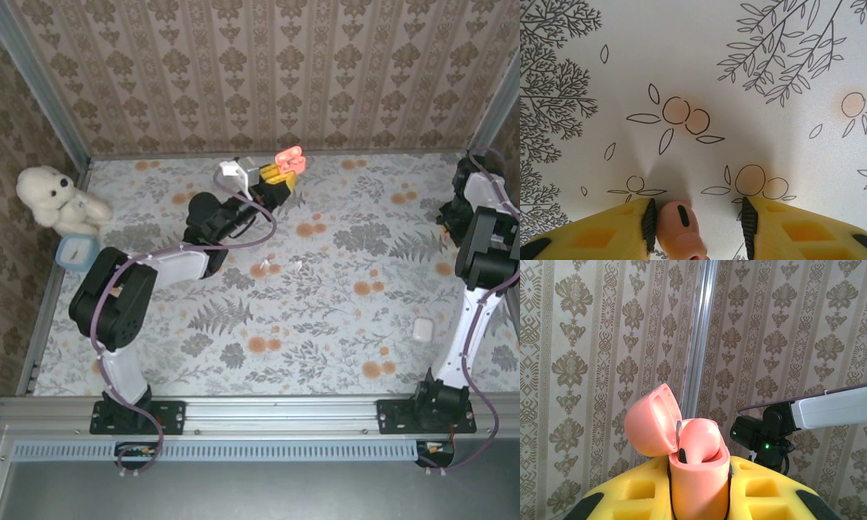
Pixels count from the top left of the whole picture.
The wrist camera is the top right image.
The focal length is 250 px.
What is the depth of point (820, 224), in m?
0.068
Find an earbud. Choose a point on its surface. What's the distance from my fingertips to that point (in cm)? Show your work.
Where the fingertips would meet: at (699, 208), depth ≈ 9.3 cm
Earbud: at (678, 229), depth ≈ 8.4 cm
Forward = object depth - fingertip depth = 8.4 - 9.3 = -0.9 cm
Right of the fingertips ≈ -0.7 cm
Down from the fingertips ≈ 0.4 cm
Distance = sqrt(forward^2 + right^2 + down^2) = sqrt((-0.9)^2 + (-0.7)^2 + 0.4^2) = 1.2 cm
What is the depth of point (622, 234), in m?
0.065
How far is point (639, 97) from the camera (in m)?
0.082
